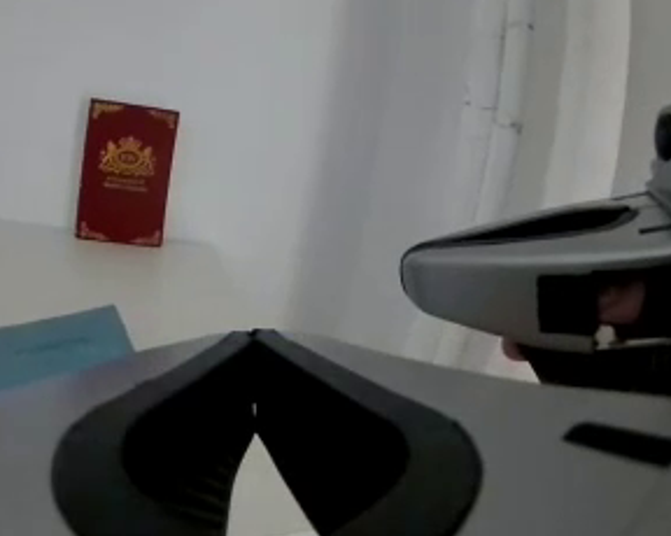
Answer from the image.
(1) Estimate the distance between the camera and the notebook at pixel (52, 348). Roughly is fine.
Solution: about 28 centimetres
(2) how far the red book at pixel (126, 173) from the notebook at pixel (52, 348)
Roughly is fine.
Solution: about 39 centimetres
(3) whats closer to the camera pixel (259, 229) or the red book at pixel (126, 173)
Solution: the red book at pixel (126, 173)
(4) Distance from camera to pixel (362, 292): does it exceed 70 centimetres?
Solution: yes
